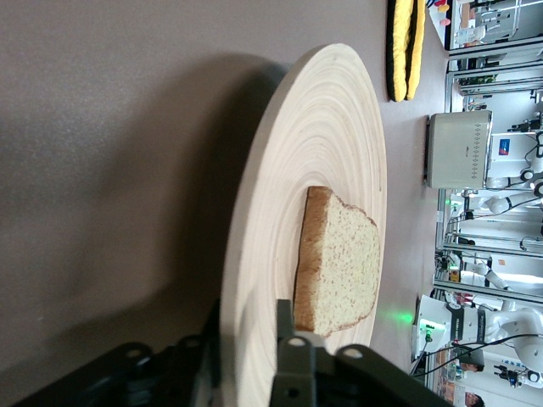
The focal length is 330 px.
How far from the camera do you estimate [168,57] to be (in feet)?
0.511

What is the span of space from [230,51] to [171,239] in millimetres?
116

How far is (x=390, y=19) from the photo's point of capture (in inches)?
20.30

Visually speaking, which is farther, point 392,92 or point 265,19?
point 392,92

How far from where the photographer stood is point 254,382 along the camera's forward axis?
0.570 feet

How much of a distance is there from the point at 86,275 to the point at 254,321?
0.083 meters

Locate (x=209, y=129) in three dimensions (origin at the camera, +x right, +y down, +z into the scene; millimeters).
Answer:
(-36, -43, 183)

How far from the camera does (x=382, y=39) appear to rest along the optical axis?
503mm

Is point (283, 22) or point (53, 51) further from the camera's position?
point (283, 22)

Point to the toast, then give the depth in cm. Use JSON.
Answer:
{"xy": [339, 267], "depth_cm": 27.5}

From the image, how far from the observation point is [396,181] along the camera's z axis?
67.6 centimetres

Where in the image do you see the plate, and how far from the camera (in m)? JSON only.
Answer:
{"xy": [318, 144], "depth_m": 0.248}

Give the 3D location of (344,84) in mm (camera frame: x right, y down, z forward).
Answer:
(53, -92, 245)

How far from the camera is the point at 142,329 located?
15.2 cm

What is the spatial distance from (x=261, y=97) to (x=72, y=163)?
0.138m

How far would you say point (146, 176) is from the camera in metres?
0.149

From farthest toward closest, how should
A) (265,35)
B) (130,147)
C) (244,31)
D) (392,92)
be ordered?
(392,92) → (265,35) → (244,31) → (130,147)

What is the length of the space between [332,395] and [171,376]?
5.3 centimetres

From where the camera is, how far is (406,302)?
0.935m
